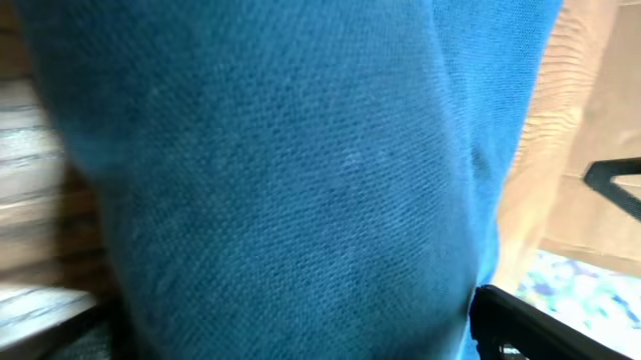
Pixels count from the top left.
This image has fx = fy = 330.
What's the left-right separation from the fingertips to the teal fabric seen at (281, 180)? [millimetres] Positive means right. Answer: -7
To aim at the teal fabric seen at (281, 180), must I shift up or down in what my camera sees? Answer: up
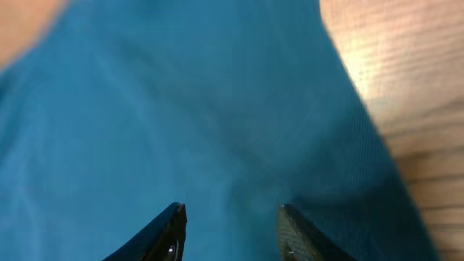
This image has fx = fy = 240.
What's the left-right separation from the fingertips to the shirt fabric seen at (181, 109)? [millimetres] Count right as positive. Answer: -35
To aim at the shirt fabric seen at (181, 109), must I shift up or down in what my camera sees? Answer: up
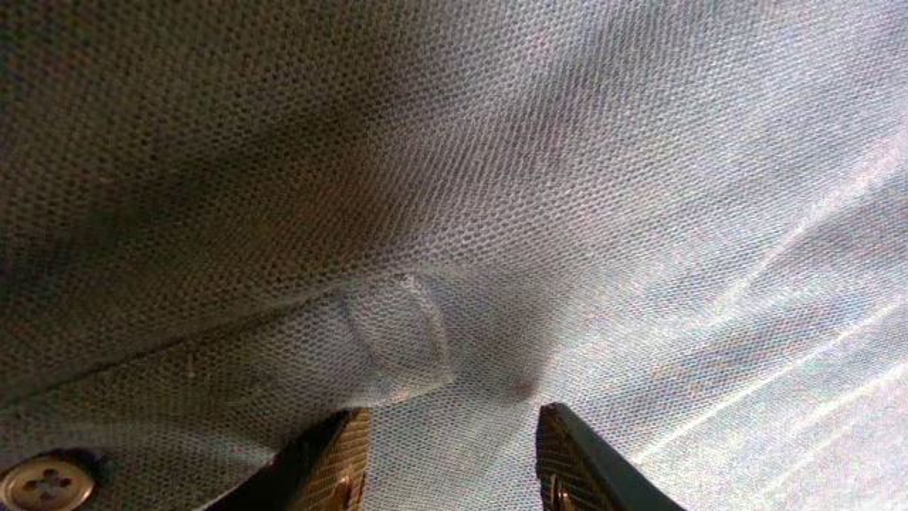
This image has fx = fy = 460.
What's the left-right separation from the fingertips to the weave seen at (566, 169)? [millimetres] Count right as positive. Answer: 21
To aim at the weave seen at (566, 169), must I shift up or down in what my camera sees? Answer: up
